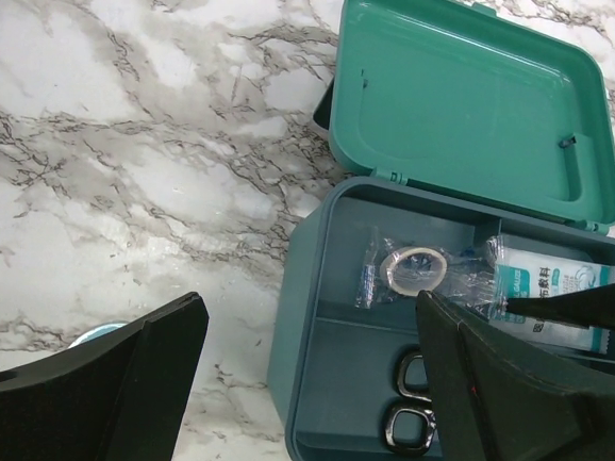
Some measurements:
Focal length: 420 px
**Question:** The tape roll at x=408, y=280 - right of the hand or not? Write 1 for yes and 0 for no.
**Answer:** 1

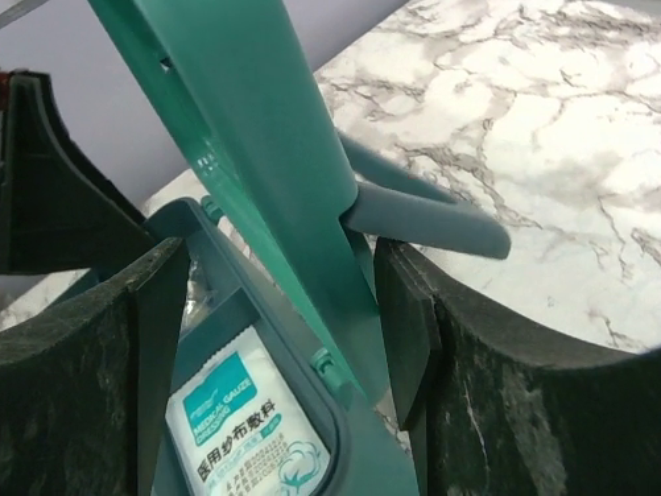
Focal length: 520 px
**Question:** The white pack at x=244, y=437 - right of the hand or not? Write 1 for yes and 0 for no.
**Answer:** 0

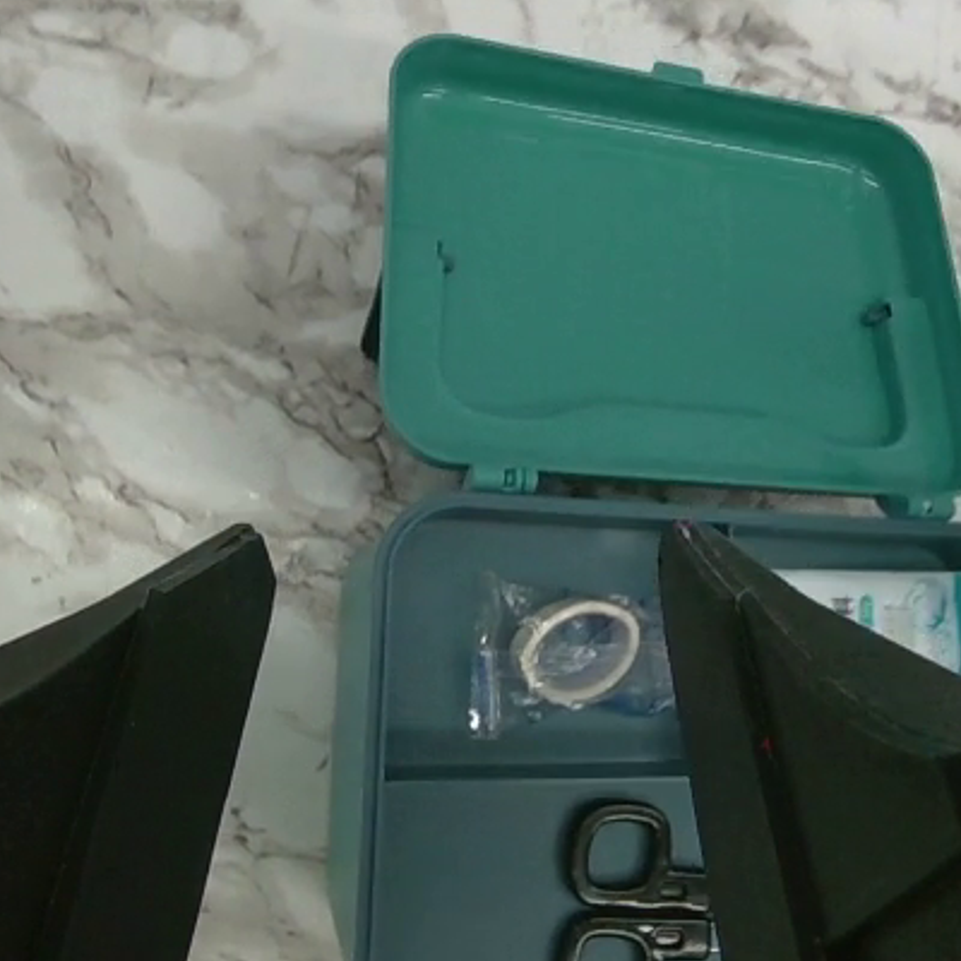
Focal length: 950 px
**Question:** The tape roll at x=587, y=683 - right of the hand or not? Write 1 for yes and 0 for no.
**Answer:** 1

